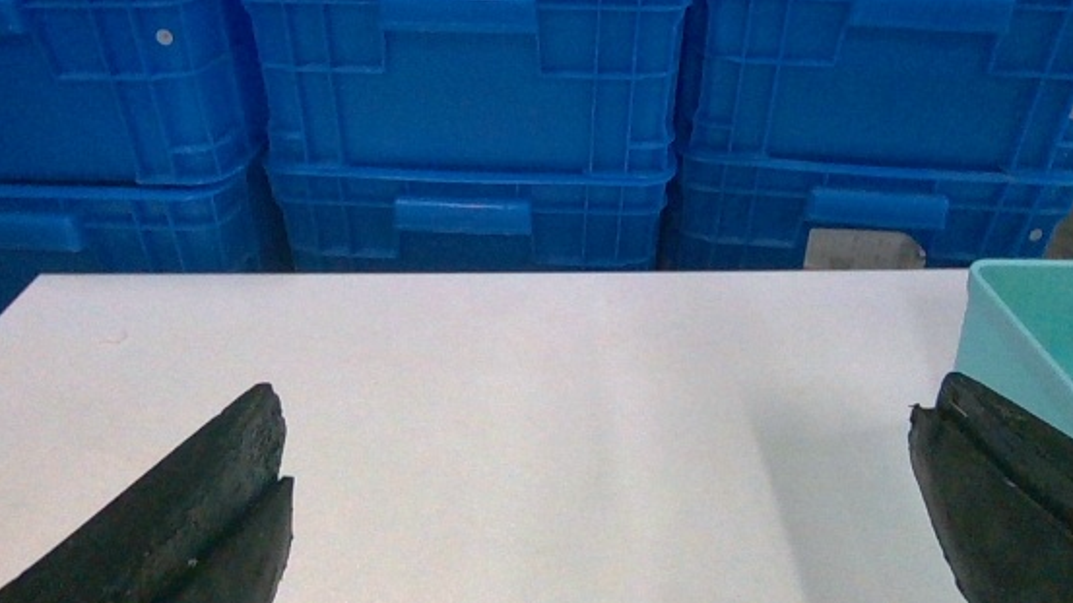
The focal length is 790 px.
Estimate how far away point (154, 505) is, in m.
0.076
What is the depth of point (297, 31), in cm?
53.9
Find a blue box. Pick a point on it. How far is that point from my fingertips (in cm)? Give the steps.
Where the fingertips would meet: at (609, 394), depth ≈ 10.0 cm
Blue box: at (530, 61), depth ≈ 54.4 cm
Forward = object depth - fingertip depth = 54.4 - 10.0 = 44.4 cm
Right of the fingertips ≈ -1.6 cm
Down from the fingertips ≈ -13.1 cm
Distance = √(forward² + right² + down²) = √(44.4² + (-1.6)² + (-13.1)²) = 46.3 cm
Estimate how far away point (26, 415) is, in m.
0.452
